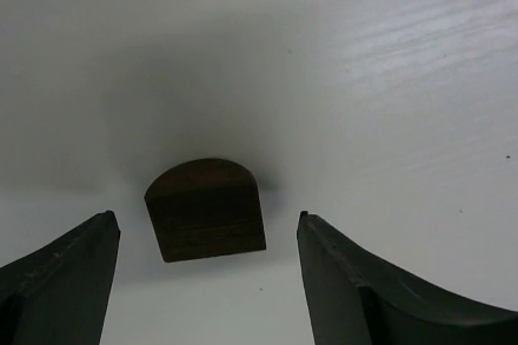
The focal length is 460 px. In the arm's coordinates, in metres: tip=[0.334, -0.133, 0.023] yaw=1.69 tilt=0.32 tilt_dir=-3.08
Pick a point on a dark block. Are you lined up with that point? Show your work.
Dark block: pixel (204, 203)
Going straight down, the gripper lands at: (204, 222)
Gap right in the image ≈ 0.000 m
Gap up in the image ≈ 0.008 m
Image right, in the arm's axes = (cos(yaw), sin(yaw)) = (cos(1.69), sin(1.69)) = (-0.119, 0.993)
Image up, in the arm's axes = (-sin(yaw), cos(yaw)) = (-0.993, -0.119)
Move = gap right * image right + gap up * image up = 0.000 * (-0.119, 0.993) + 0.008 * (-0.993, -0.119) = (-0.008, -0.001) m
New position = tip + move = (0.334, -0.133) + (-0.008, -0.001) = (0.326, -0.134) m
Distance to move = sqrt((-0.008)^2 + (-0.001)^2) = 0.008 m
Lined up (within 0.02 m)? 0.008 < 0.02, so yes
